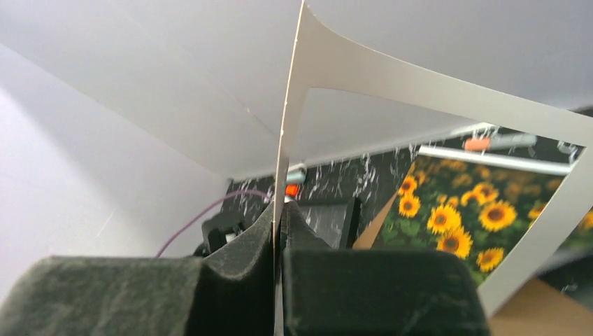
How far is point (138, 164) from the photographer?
38.21 inches

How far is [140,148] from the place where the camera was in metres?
0.981

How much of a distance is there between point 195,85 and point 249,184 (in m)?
0.428

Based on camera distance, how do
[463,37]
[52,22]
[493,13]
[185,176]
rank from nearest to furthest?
[493,13]
[463,37]
[52,22]
[185,176]

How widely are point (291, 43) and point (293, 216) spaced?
1.791ft

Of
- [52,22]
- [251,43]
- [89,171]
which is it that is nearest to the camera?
[251,43]

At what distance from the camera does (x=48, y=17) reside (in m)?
0.662

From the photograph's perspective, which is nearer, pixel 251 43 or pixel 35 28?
pixel 251 43

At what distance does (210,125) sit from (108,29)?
340 mm

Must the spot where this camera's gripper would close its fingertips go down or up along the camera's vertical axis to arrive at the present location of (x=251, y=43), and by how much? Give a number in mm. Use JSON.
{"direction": "up", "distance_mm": 276}

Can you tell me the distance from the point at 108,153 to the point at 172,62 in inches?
15.52

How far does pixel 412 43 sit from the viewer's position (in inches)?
20.85

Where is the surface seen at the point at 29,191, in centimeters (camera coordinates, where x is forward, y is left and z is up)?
(75.2, 67.3, -5.1)

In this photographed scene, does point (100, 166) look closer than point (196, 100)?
No

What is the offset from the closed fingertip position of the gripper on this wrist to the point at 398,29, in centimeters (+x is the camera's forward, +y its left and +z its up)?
(36.7, -18.3, 26.0)

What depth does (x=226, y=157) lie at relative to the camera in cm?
105.6

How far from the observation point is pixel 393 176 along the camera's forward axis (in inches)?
28.12

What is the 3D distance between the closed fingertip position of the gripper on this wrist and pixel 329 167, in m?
0.729

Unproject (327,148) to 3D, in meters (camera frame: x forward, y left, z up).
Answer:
(0.861, -0.087, 0.065)

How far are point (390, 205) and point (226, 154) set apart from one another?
589 mm

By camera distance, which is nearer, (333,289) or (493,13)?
(333,289)

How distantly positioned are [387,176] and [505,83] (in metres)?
0.297

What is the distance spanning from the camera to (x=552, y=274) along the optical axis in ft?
1.468

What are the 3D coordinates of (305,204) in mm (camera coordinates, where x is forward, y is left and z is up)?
(853, -23, -92)

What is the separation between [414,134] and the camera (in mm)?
721

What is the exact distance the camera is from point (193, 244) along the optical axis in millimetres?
1063

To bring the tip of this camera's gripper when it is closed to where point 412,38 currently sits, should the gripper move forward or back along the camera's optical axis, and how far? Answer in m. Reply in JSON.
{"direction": "forward", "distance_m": 0.373}
